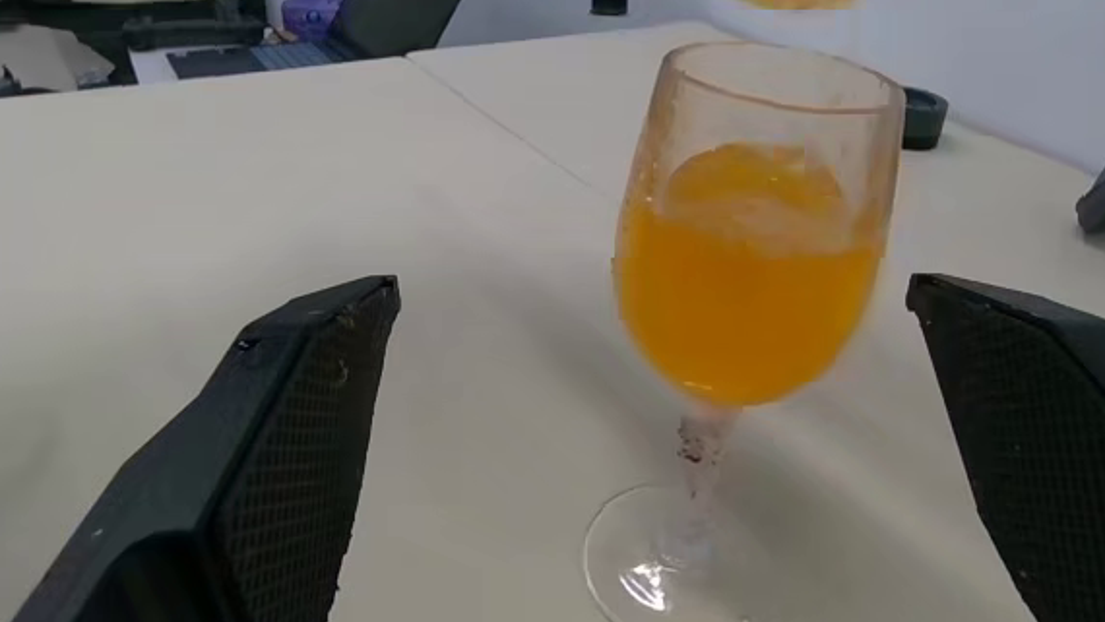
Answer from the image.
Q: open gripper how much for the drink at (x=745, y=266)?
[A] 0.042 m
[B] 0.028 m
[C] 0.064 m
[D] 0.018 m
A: [C]
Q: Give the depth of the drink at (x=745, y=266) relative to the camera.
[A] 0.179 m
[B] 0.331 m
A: [A]
